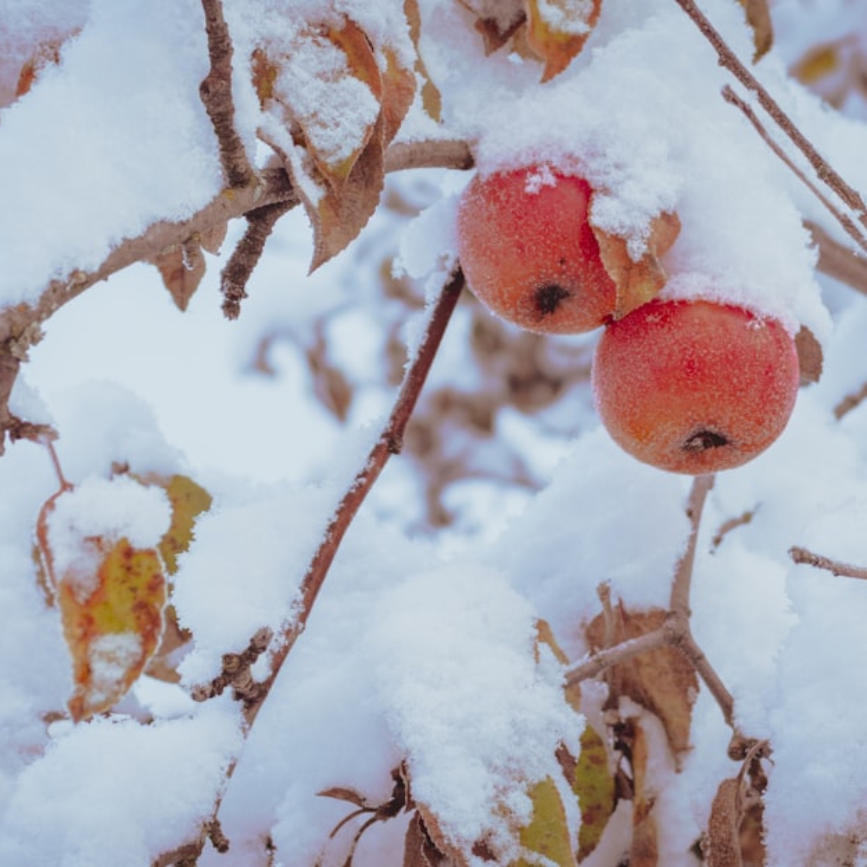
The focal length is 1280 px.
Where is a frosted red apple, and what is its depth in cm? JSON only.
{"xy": [694, 383], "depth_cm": 35.3}
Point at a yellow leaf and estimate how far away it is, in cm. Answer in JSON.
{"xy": [117, 598], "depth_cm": 38.6}
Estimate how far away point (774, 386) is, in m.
0.361
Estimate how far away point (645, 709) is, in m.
0.408
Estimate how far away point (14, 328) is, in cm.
29.6
